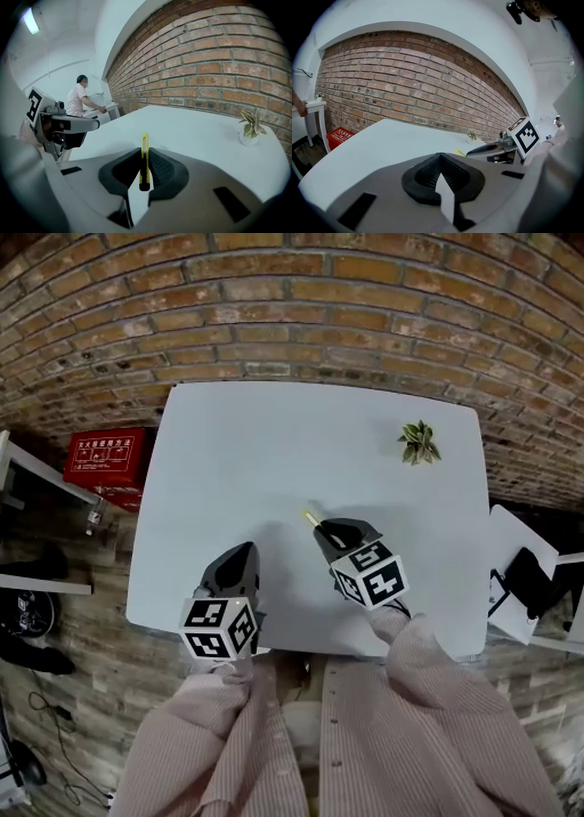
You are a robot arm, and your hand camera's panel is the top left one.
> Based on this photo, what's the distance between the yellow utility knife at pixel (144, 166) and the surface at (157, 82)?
roughly 498 millimeters
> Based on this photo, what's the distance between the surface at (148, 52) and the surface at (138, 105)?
roughly 527 millimeters
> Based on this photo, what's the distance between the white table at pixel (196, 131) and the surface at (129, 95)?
roughly 837 millimeters
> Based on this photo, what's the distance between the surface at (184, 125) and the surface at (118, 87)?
roughly 1145 millimeters
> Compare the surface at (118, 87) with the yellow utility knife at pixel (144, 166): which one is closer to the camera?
The yellow utility knife at pixel (144, 166), it seems.
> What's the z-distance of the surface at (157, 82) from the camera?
Around 467 millimeters.
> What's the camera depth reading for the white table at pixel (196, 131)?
It's 198 millimeters away.
